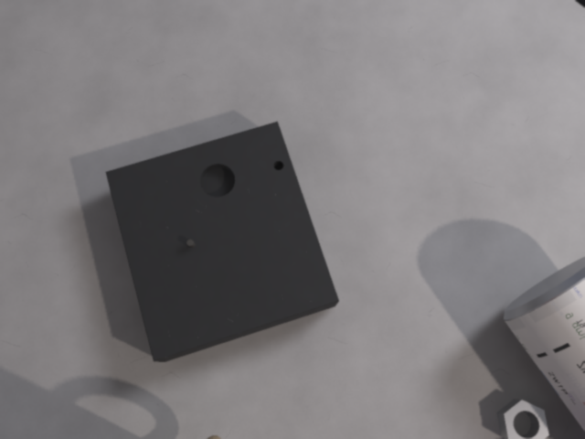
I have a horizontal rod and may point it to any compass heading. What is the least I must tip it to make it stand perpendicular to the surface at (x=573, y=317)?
Around 62 degrees.
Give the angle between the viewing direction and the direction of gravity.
Around 15 degrees.
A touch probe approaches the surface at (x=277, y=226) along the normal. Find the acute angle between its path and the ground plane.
Around 90 degrees.
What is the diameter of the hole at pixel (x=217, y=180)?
Around 0.02 m.
